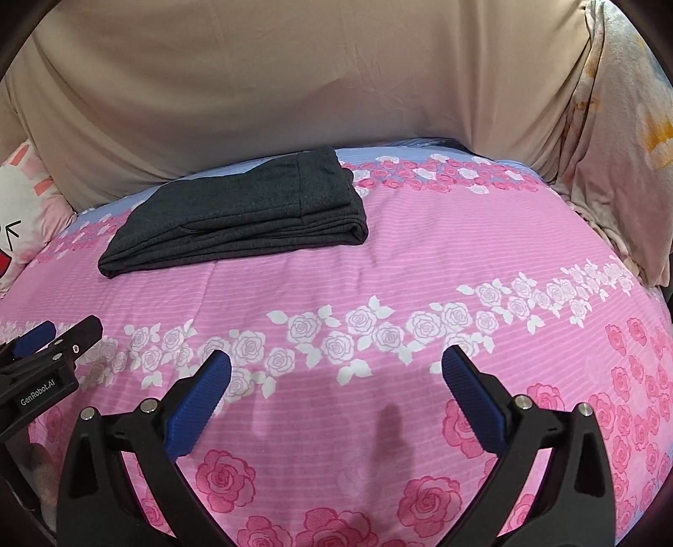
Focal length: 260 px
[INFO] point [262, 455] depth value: 110 millimetres
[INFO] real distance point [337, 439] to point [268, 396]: 48 millimetres
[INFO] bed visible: Yes
